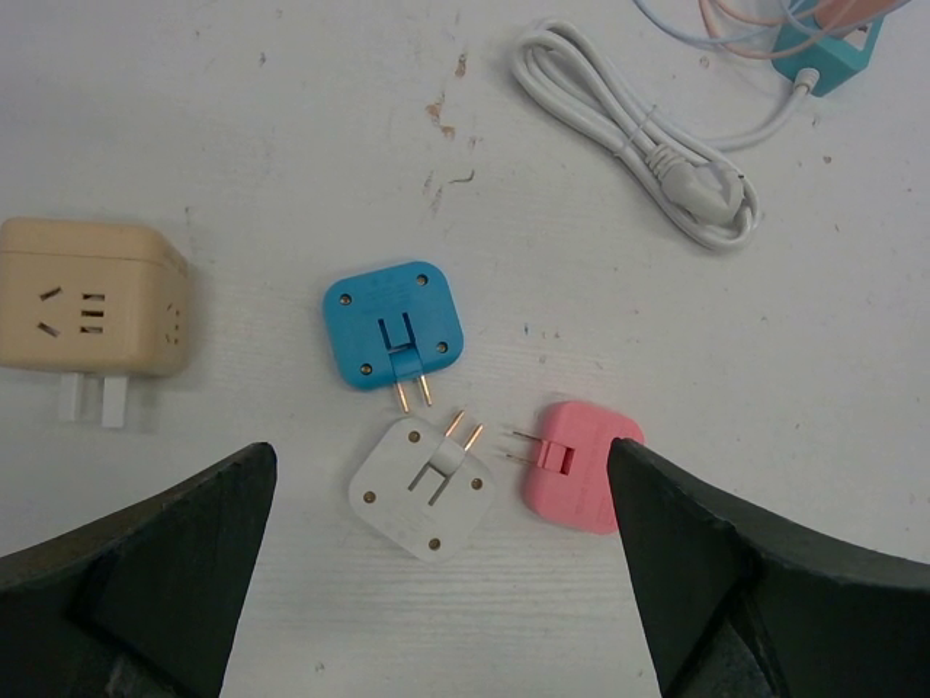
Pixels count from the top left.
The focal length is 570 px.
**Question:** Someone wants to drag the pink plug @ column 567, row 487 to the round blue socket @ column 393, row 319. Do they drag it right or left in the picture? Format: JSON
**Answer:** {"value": "left"}

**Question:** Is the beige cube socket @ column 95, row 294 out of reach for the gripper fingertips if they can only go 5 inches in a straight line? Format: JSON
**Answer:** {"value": true}

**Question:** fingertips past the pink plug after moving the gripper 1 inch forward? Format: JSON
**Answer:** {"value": false}

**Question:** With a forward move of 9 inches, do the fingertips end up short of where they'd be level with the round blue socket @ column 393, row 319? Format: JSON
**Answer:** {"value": false}

